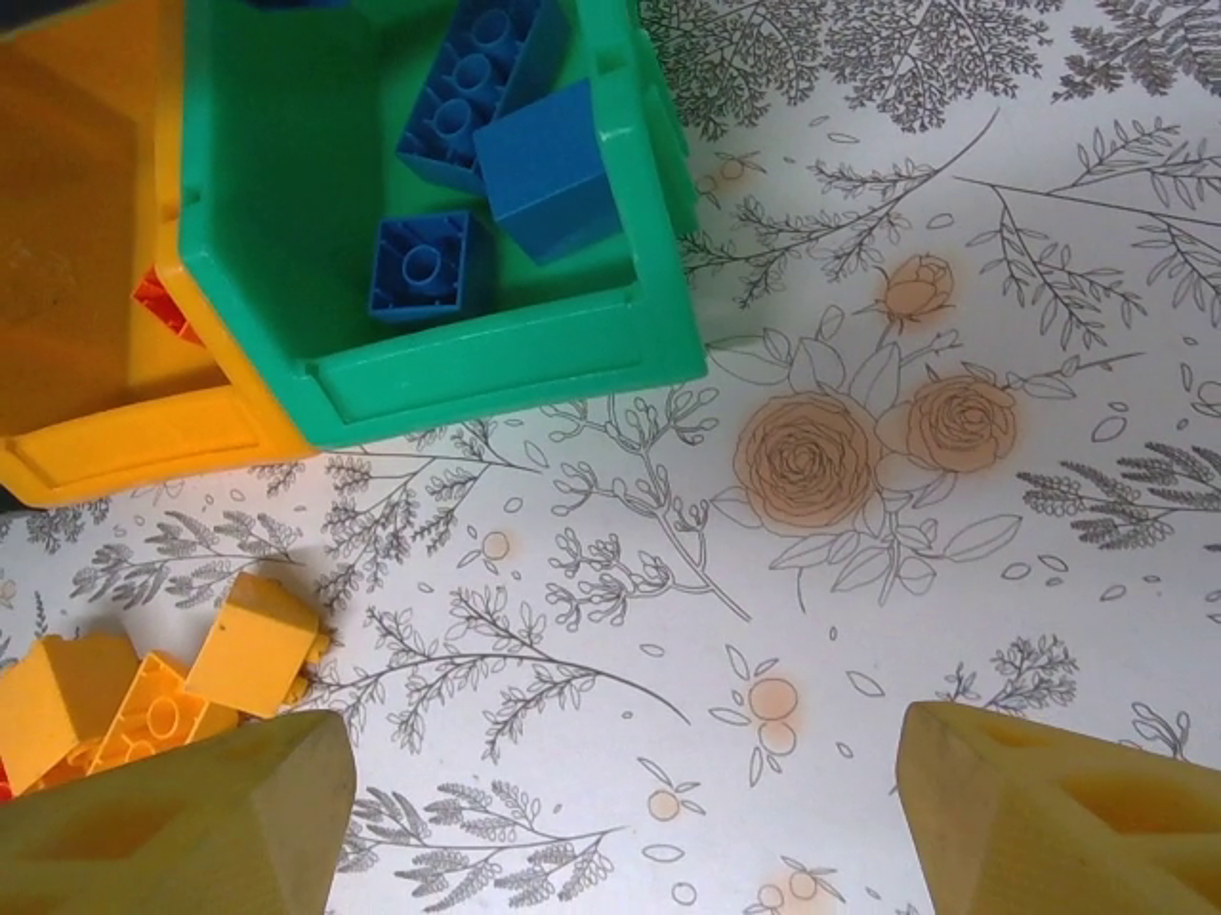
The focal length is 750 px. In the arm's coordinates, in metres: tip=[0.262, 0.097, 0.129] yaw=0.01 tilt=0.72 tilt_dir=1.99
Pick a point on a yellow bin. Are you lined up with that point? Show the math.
Yellow bin: at (96, 439)
Where the gripper would land if lowered vertically: (764, 672)
Error right in the image ≈ -0.202 m
Error up in the image ≈ 0.073 m
Image right, in the arm's axes = (cos(yaw), sin(yaw)) = (cos(0.01), sin(0.01)) = (1.000, 0.010)
Image up, in the arm's axes = (-sin(yaw), cos(yaw)) = (-0.010, 1.000)
Move = error right * image right + error up * image up = -0.202 * (1.000, 0.010) + 0.073 * (-0.010, 1.000) = (-0.203, 0.071) m
Target = tip + move = (0.262, 0.097) + (-0.203, 0.071) = (0.059, 0.168) m
Length of the move = sqrt((-0.203)^2 + 0.071^2) = 0.215 m
Lined up (within 0.02 m)? 0.215 >= 0.02, so no
